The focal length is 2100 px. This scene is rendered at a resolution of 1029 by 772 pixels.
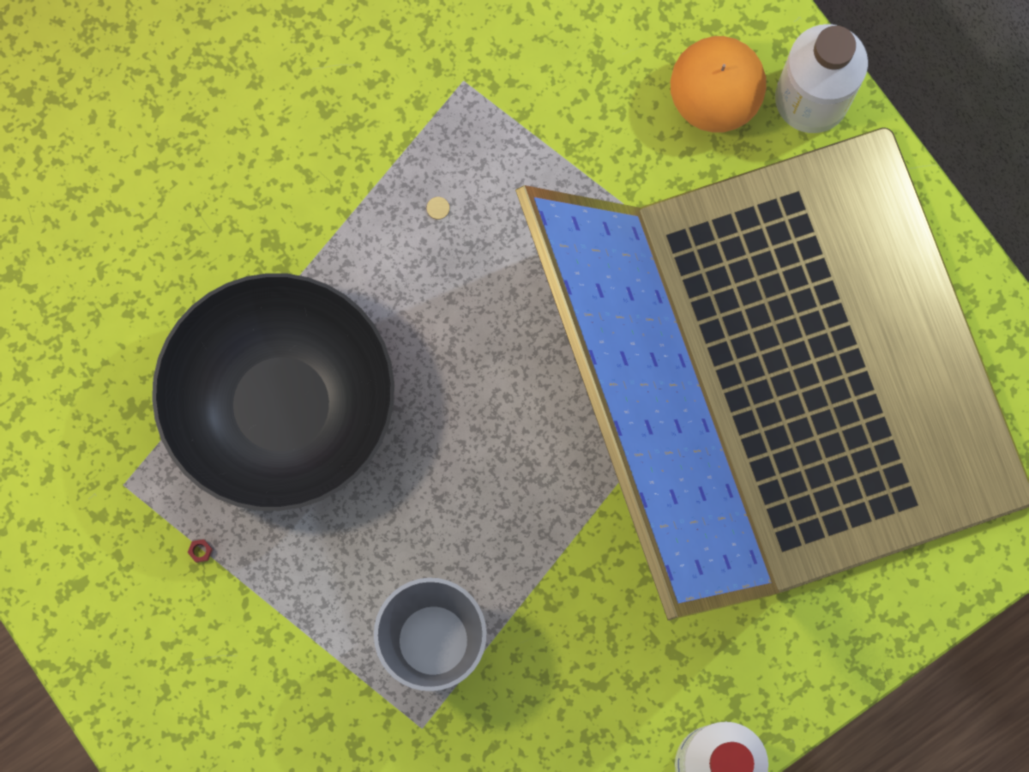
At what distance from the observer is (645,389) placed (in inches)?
59.85

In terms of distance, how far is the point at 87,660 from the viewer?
1.594m

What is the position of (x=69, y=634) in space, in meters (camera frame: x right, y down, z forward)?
(-0.338, 0.189, 1.597)

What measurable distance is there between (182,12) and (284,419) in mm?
345

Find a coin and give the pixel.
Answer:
(437, 208)

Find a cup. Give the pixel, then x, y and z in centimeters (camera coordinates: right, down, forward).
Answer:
[430,634], at (-6.4, 18.8, 159.4)

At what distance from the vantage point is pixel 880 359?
1.627m

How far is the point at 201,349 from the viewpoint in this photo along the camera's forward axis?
63.45 inches

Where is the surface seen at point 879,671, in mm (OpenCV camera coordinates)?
(277, 217, 1595)

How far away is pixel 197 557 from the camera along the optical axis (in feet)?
5.248

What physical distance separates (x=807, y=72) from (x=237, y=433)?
515 mm

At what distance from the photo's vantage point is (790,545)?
5.247 feet

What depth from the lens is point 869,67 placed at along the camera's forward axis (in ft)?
6.954

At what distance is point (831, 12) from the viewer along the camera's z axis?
2.122 metres

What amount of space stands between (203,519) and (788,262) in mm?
495

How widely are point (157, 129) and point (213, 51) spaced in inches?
3.08
